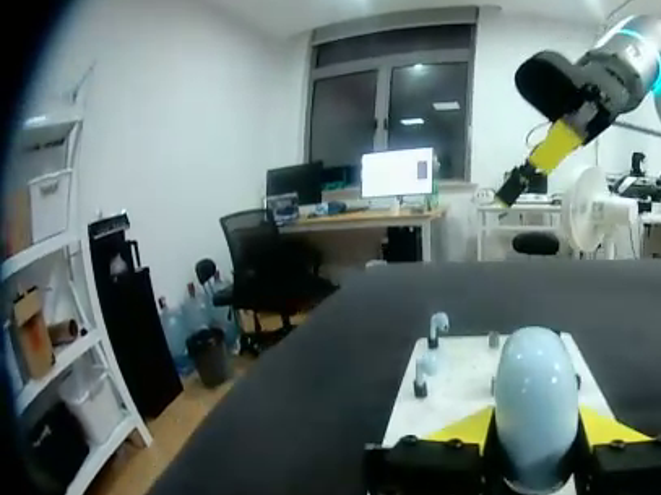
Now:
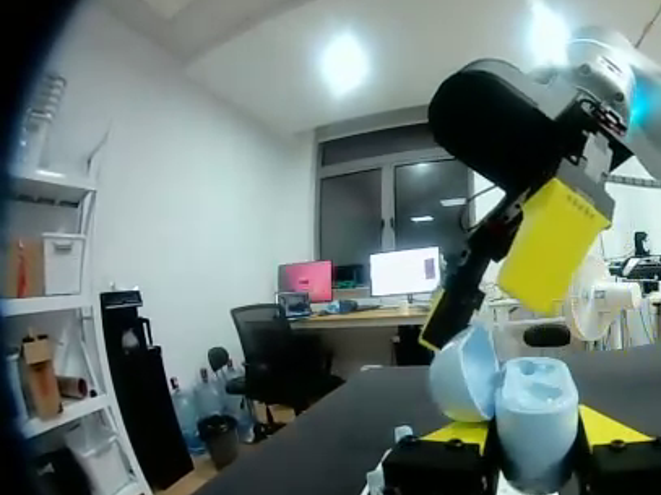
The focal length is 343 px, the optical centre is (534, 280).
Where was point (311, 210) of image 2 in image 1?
[302, 112]
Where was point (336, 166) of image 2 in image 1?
[331, 67]
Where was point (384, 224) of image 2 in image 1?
[377, 125]
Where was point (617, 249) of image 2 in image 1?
[614, 164]
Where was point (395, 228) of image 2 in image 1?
[388, 128]
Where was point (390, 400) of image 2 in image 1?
[403, 294]
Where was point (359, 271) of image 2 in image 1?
[349, 172]
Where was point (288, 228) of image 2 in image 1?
[278, 131]
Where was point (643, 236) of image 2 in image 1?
[641, 157]
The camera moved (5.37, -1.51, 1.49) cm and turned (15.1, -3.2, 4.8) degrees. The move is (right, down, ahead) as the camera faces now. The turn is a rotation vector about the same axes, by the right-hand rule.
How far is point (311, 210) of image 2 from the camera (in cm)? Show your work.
Match in image 1: (302, 112)
Lens distortion: too large to triangulate
Estimated depth ≈ 270.4 cm
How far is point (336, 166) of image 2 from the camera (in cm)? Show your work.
Match in image 1: (331, 67)
Lens distortion: too large to triangulate
Estimated depth ≈ 277.1 cm
